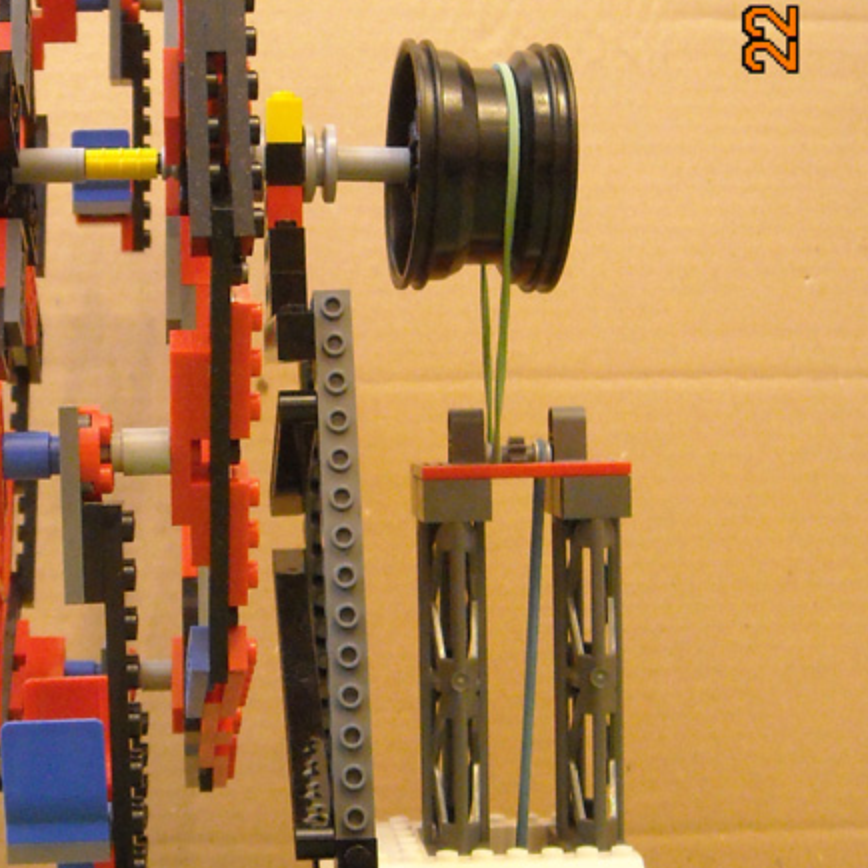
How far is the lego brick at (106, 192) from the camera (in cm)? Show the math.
Opposite edges: (100, 129), (102, 220)
True span ≈ 2.5 cm
Span in the image = √((102 - 100)² + (220 - 129)²) = 91 px
Focal length ≈ 2070 px
Depth = focal length · true span / span in the image = 2070 · 2.5 / 91 = 56.9 cm
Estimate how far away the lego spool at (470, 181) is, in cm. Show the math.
Opposite edges: (536, 44), (535, 292)
True span ≈ 5.6 cm
Span in the image = √((536 - 535)² + (292 - 44)²) = 248 px
Depth = focal length · true span / span in the image = 2070 · 5.6 / 248 = 46.7 cm
